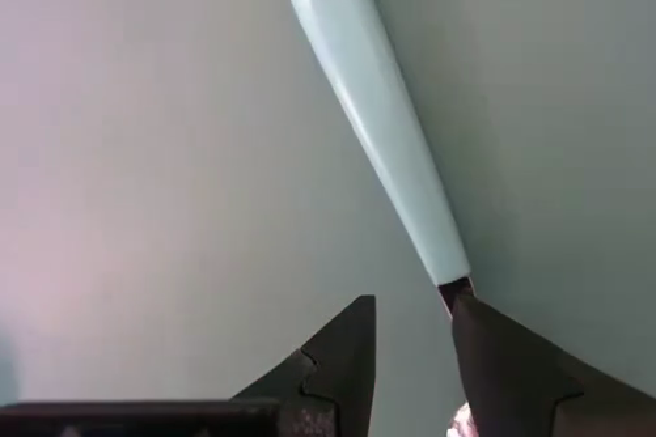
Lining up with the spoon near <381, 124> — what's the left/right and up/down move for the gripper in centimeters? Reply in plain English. The move is 0.9 cm to the left and 4.7 cm up.
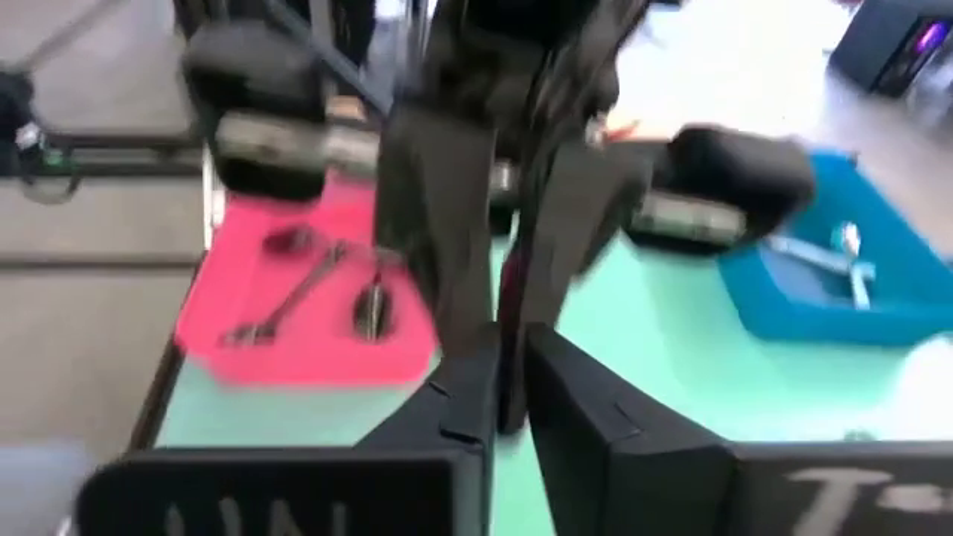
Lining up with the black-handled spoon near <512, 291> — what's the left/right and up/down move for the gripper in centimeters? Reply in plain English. The move is 0.1 cm to the left and 0.7 cm up.
